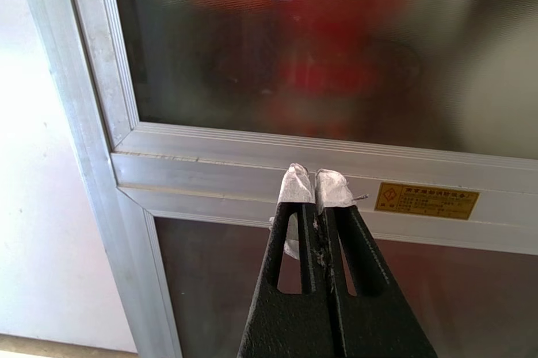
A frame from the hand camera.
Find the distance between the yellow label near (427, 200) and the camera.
353 millimetres.
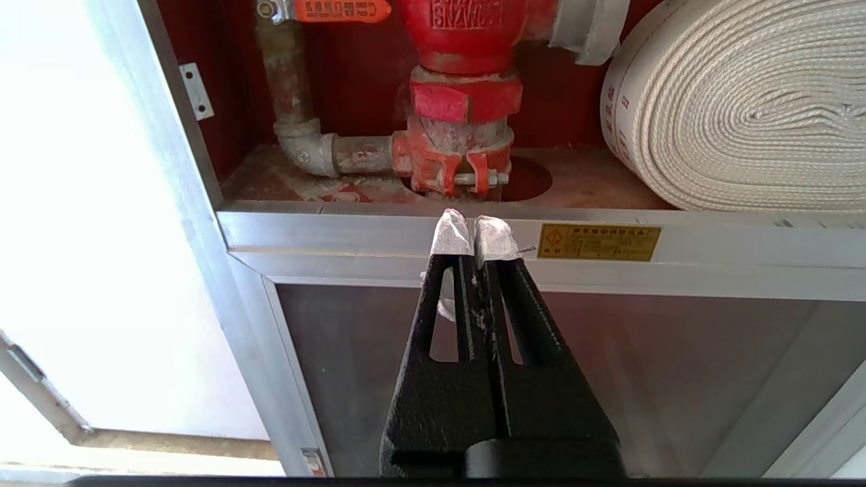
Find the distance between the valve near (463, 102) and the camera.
331 millimetres.
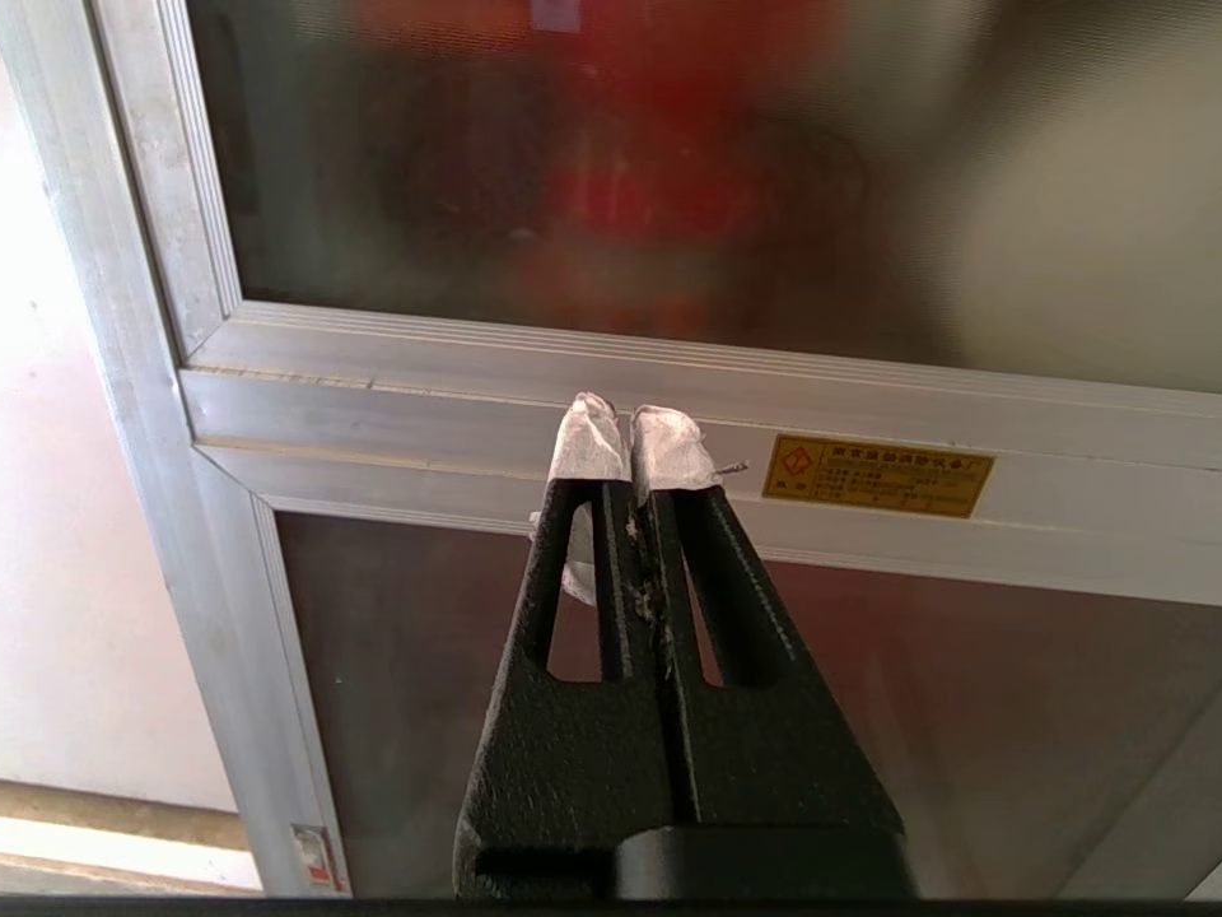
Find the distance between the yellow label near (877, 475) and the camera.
353 millimetres.
